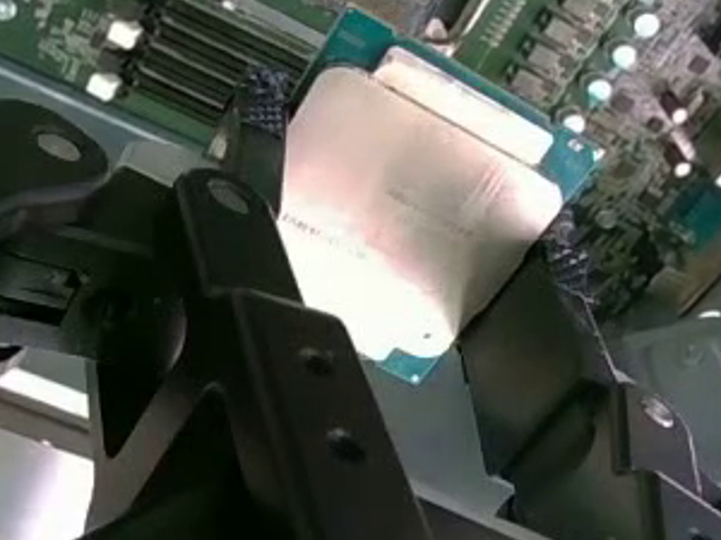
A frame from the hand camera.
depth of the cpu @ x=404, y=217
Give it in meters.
about 0.147 meters
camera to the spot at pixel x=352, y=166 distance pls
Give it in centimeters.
about 14.4 centimeters
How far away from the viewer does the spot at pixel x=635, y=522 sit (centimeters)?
about 9.7 centimeters
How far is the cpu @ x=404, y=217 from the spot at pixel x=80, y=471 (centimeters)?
about 31.1 centimeters
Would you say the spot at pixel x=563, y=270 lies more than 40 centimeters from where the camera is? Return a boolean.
false
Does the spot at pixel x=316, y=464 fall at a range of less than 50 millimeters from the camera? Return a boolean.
false
